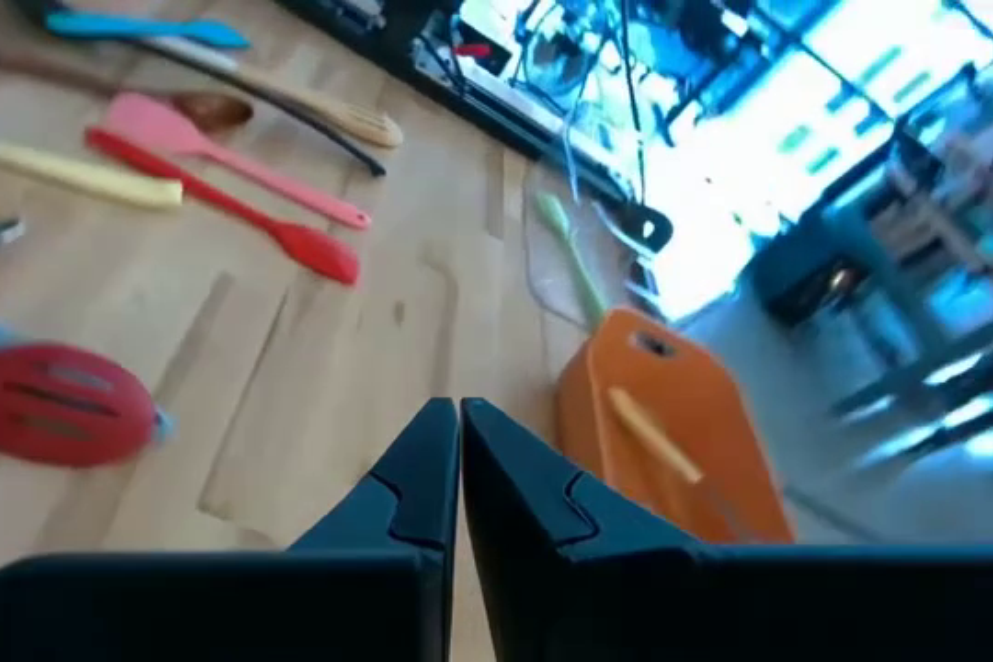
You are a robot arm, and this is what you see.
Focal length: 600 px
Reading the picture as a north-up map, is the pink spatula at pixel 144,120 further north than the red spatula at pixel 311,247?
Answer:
Yes.
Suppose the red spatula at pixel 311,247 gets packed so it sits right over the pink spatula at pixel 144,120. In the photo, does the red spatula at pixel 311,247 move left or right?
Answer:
Left.
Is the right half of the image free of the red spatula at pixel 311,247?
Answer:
Yes.
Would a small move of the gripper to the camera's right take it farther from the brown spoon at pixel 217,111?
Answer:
Yes.
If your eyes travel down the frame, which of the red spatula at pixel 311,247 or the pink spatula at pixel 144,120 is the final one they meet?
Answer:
The red spatula.
